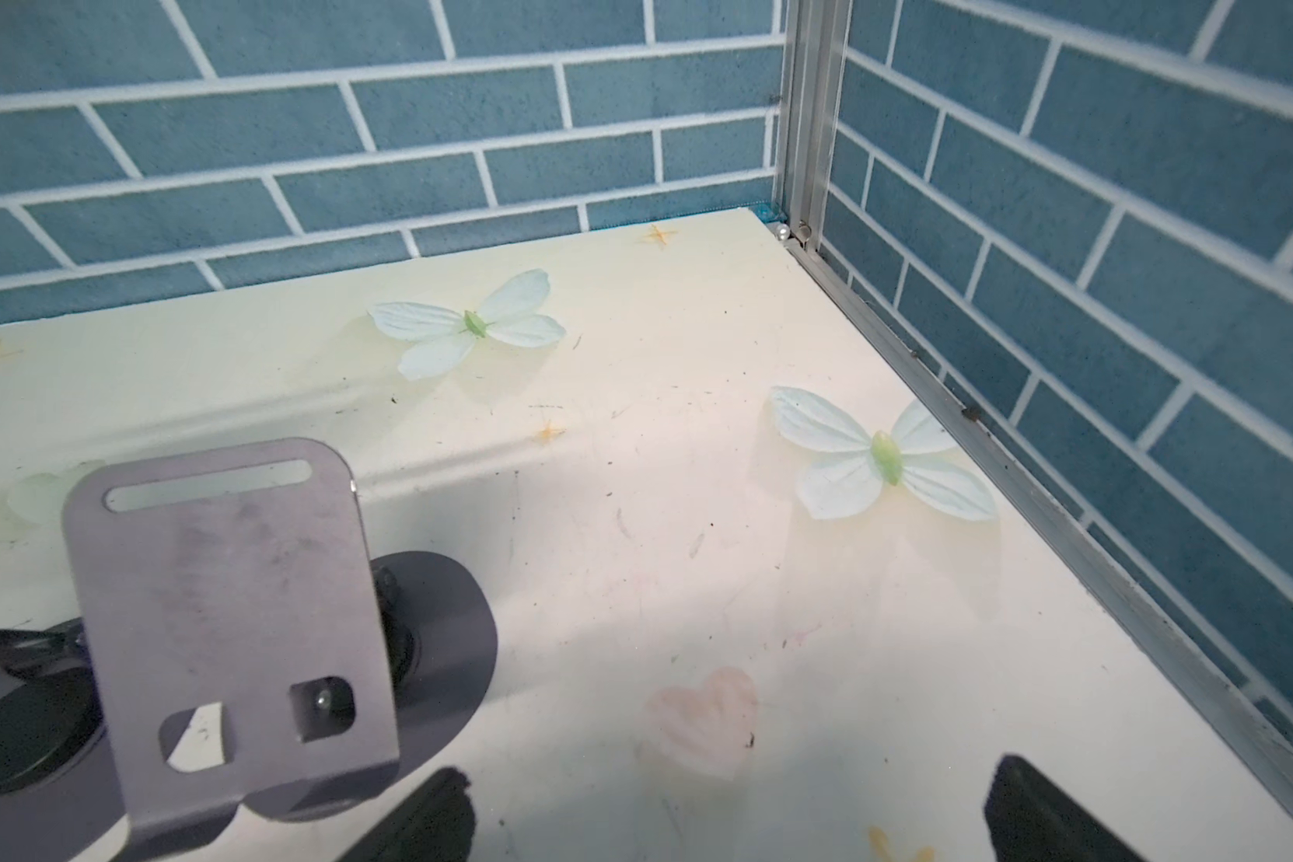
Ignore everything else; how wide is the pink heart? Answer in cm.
approximately 3.6 cm
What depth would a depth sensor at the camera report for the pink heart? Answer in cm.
approximately 17.2 cm
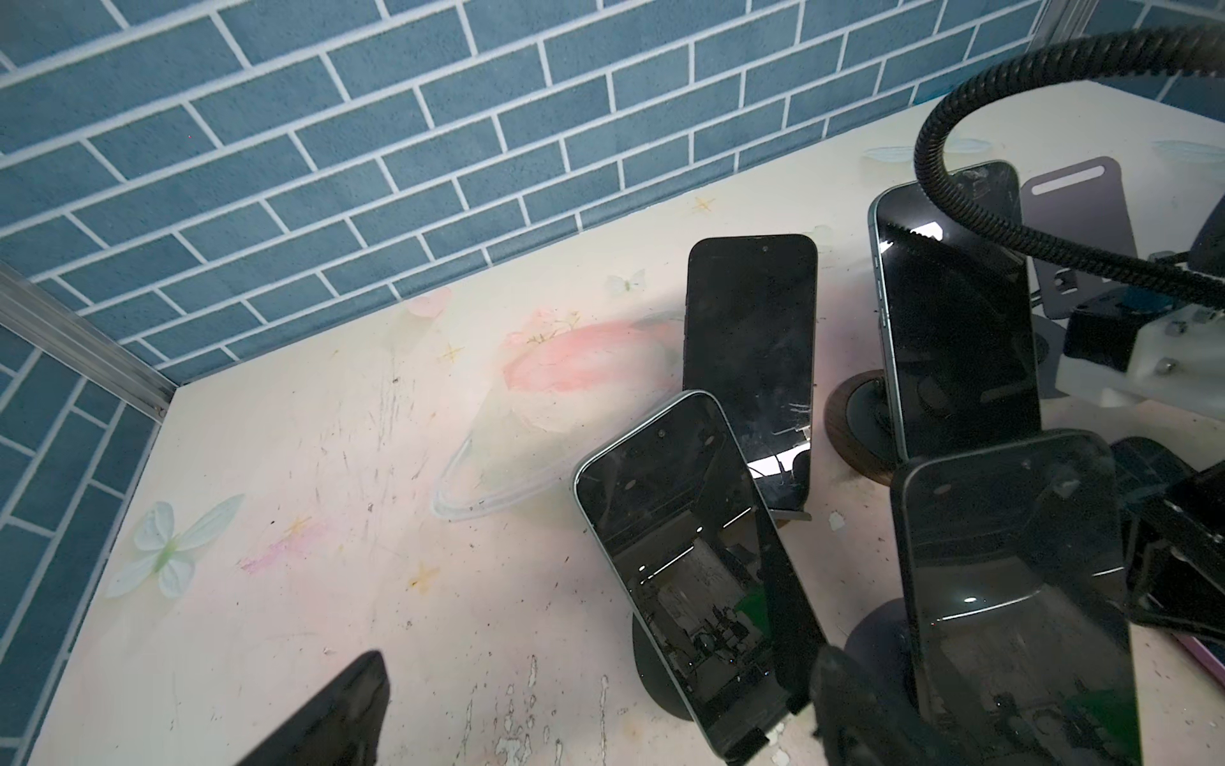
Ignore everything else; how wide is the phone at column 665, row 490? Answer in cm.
approximately 7.2 cm
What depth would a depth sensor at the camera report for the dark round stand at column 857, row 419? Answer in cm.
approximately 30.3 cm
